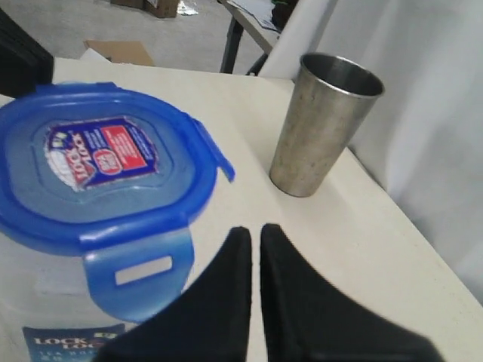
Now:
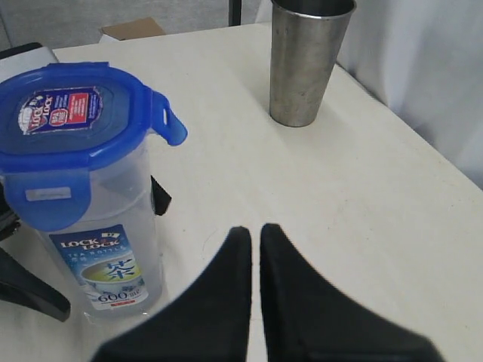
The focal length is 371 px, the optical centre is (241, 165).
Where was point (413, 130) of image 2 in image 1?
[411, 222]
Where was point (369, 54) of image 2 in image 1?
[375, 135]
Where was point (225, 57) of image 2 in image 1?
[227, 105]
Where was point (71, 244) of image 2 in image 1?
[48, 341]
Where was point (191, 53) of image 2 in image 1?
[192, 93]
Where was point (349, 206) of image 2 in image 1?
hidden
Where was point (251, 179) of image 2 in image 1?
hidden
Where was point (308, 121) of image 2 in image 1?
[309, 192]
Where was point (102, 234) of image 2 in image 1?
[95, 334]
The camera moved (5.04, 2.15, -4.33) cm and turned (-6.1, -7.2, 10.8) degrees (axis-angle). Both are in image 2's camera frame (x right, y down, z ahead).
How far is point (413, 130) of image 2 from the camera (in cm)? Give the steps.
Same point in image 1: (411, 222)
Lens distortion: small
Corrected for the turn = (411, 222) rotated by (6.1, 7.2, -10.8) degrees = (474, 145)
Shift in x = 474 - 413 = 61 px
Pixels from centre = 474 - 241 = 233 px
Depth = (focal length * move right - pixels from centre * move ahead) / shift = (371 * 5.04 - 233 * (-4.33)) / 61 = (1869.84 - (-1008.89)) / 61 = 2878.73 / 61 = 47.2 cm
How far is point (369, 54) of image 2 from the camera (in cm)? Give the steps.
Same point in image 1: (375, 135)
Lens distortion: small
Corrected for the turn = (375, 135) rotated by (6.1, 7.2, -10.8) degrees = (421, 61)
Shift in x = 421 - 369 = 52 px
Pixels from centre = 421 - 241 = 180 px
Depth = (focal length * move right - pixels from centre * move ahead) / shift = (371 * 5.04 - 180 * (-4.33)) / 52 = (1869.84 - (-779.4)) / 52 = 2649.24 / 52 = 50.9 cm
